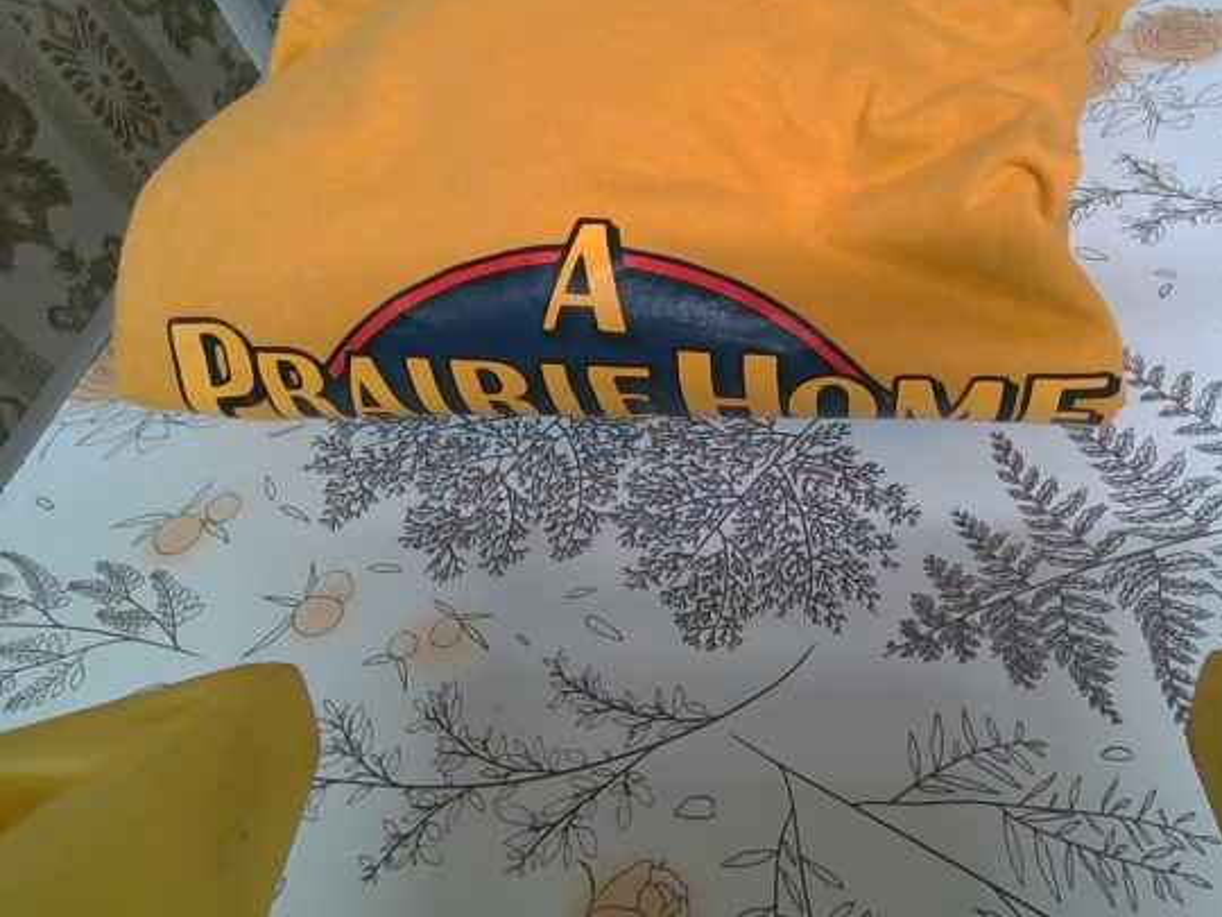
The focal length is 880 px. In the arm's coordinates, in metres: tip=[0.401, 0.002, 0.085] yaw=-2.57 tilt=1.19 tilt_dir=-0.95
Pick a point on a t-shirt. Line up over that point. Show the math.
T-shirt: at (634, 125)
Going straight down, the gripper lands at: (804, 858)
Offset right in the picture ≈ -0.023 m
Offset up in the picture ≈ 0.124 m
Picture right, in the arm's axes = (cos(yaw), sin(yaw)) = (cos(-2.57), sin(-2.57)) = (-0.841, -0.541)
Picture up, in the arm's axes = (-sin(yaw), cos(yaw)) = (0.541, -0.841)
Move = offset right × picture right + offset up × picture up = -0.023 × (-0.841, -0.541) + 0.124 × (0.541, -0.841) = (0.086, -0.092) m
Target = tip + move = (0.401, 0.002) + (0.086, -0.092) = (0.487, -0.090) m
Distance to move = √(0.086² + (-0.092)²) = 0.126 m
Lined up before moving (within 0.02 m)? 0.126 ≥ 0.02, so no
